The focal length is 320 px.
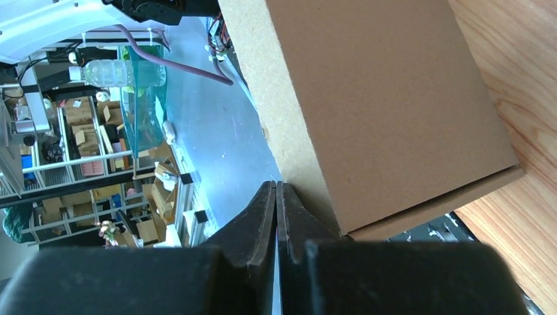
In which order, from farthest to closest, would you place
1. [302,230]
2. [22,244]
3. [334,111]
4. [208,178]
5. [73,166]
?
[22,244]
[73,166]
[208,178]
[334,111]
[302,230]

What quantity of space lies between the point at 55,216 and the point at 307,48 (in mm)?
4667

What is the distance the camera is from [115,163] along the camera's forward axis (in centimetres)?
374.7

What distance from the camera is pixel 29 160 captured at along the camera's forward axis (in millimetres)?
3478

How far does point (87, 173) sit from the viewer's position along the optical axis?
3640 millimetres

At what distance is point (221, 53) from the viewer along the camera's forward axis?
0.494 m

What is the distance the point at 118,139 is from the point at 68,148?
1.668 ft

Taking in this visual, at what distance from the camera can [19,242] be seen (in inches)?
150.50

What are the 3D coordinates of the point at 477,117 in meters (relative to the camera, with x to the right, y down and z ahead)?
(0.109, -0.022, 0.175)

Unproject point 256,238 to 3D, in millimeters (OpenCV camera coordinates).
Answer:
(-5, 20, 80)

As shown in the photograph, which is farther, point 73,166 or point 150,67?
point 73,166

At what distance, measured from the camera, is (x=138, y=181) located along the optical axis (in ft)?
12.885

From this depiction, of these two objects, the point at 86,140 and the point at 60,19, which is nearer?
the point at 60,19

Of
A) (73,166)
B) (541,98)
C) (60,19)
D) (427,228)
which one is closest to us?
(541,98)

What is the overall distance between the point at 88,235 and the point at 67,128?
131.9cm

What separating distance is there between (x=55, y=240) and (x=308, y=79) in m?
4.633

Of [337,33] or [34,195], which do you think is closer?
[337,33]

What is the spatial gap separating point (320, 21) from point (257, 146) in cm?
31.9

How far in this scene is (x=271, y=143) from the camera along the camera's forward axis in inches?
5.87

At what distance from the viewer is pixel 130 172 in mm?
3794

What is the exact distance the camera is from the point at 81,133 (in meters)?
3.639

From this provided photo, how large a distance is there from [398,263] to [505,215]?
20.6 centimetres

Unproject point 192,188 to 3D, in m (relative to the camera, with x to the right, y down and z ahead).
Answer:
(-0.211, 0.076, 0.794)
